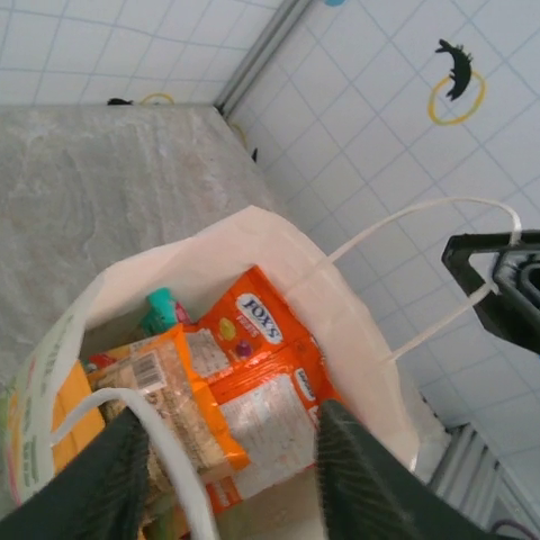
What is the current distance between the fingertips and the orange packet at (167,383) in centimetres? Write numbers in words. eighteen centimetres
